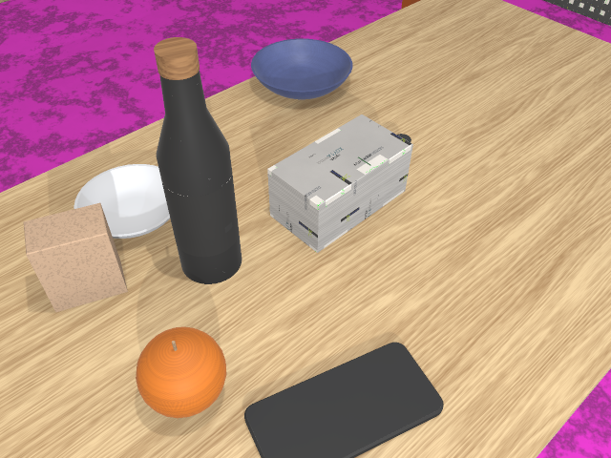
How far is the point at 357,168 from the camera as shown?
1.881 feet

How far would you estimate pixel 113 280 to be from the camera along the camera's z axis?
1.741ft

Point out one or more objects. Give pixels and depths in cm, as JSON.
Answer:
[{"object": "phone", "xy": [346, 407], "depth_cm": 46.0}, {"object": "box", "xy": [74, 257], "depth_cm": 49.5}, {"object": "bowl", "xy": [128, 199], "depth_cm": 63.2}]

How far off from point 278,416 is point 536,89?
0.586 metres

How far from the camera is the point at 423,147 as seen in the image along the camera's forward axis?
2.311 ft

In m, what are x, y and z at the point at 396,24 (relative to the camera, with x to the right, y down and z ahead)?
(0.145, -0.326, 0.922)

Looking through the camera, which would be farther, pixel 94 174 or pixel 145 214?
pixel 94 174

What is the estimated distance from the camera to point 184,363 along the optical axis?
0.426 metres

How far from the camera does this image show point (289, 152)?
697mm

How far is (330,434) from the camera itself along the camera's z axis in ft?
1.460

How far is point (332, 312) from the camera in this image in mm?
534

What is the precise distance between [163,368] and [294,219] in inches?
8.52

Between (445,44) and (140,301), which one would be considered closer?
(140,301)

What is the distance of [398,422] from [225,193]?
232 mm

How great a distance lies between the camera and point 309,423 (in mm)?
451

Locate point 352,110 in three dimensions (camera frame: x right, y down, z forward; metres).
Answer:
(0.062, -0.155, 0.758)

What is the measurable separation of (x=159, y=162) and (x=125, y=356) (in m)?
0.172

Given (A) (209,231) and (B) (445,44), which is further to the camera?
(B) (445,44)
